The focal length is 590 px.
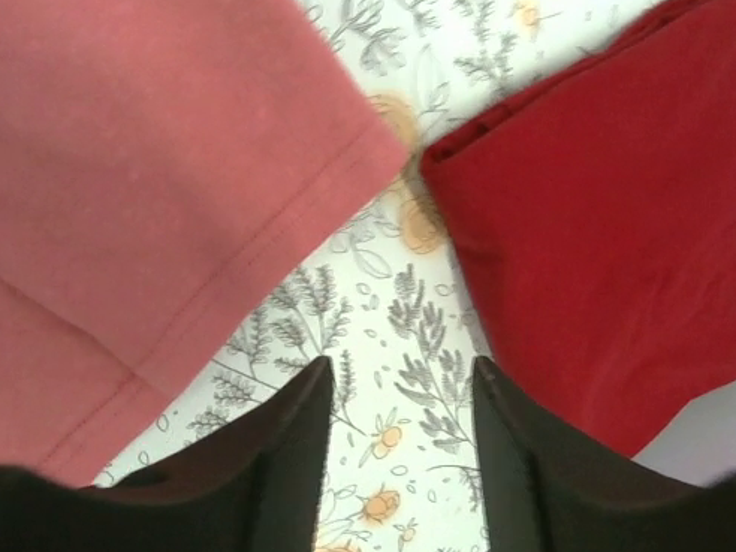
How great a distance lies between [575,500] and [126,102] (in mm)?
183

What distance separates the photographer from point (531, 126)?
0.241 metres

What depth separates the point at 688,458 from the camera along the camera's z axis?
1.233ft

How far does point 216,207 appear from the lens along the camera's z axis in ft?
0.701

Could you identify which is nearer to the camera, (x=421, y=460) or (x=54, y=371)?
(x=54, y=371)

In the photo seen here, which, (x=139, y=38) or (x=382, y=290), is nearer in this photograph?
(x=139, y=38)

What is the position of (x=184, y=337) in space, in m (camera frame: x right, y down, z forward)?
(-0.067, 0.023, 0.221)

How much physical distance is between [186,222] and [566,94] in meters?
0.164

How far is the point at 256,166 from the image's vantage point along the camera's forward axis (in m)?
0.216

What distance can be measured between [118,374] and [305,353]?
7.2 centimetres

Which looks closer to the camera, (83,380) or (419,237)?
(83,380)

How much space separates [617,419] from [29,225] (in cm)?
31.3

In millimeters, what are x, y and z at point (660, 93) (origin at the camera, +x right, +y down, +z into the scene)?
(141, -88, 276)

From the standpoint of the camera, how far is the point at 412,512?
300 millimetres

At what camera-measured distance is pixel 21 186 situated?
185 millimetres

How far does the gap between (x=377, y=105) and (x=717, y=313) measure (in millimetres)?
258

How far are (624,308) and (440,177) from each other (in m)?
0.140

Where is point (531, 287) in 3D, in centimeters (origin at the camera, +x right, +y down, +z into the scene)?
(7.4, 0.5, 26.2)

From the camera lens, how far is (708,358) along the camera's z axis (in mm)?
359

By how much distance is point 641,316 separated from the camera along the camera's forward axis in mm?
310

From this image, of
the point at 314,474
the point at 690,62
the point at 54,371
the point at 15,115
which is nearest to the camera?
the point at 314,474

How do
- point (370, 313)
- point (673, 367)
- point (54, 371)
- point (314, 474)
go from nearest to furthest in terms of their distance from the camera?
point (314, 474) → point (54, 371) → point (370, 313) → point (673, 367)

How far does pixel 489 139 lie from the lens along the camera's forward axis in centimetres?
23.1
